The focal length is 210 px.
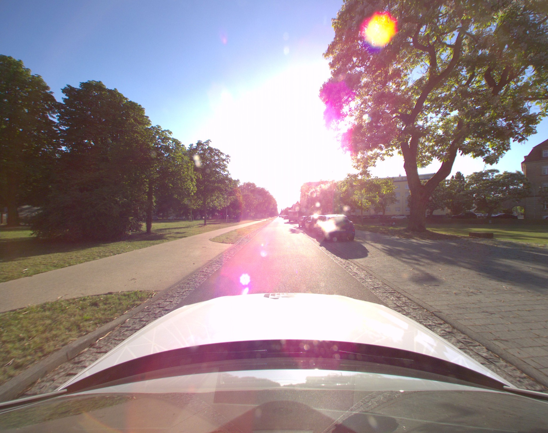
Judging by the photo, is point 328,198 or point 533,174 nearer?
point 328,198

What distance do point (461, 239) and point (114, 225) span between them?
1678 centimetres

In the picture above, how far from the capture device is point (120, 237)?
35.1ft

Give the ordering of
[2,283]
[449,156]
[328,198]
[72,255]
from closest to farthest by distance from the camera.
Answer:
[2,283], [72,255], [449,156], [328,198]

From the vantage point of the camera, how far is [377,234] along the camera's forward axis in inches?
554

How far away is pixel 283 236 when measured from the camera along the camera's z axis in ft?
46.5

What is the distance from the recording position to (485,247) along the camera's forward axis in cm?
793

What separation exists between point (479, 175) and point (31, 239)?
63731mm

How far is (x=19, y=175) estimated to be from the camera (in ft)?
68.5

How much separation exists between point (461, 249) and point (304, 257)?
600cm

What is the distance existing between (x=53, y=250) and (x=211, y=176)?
46.1ft

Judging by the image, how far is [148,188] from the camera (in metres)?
14.8

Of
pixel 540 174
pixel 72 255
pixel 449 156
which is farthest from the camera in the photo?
pixel 540 174

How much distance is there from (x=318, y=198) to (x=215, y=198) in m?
14.5

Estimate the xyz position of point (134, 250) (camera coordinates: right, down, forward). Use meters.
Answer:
(-6.07, 1.45, 8.70)

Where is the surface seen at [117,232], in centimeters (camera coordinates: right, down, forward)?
(-786, 83, 1002)

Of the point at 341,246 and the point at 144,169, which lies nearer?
the point at 341,246

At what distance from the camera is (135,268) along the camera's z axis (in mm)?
5867

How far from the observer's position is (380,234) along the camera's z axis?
1357cm

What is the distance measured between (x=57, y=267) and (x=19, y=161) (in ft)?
84.8

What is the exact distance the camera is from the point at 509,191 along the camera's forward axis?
3867cm

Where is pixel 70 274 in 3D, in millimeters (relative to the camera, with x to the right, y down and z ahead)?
(-5292, 1478, 5224)

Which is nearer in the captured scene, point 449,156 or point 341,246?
point 341,246
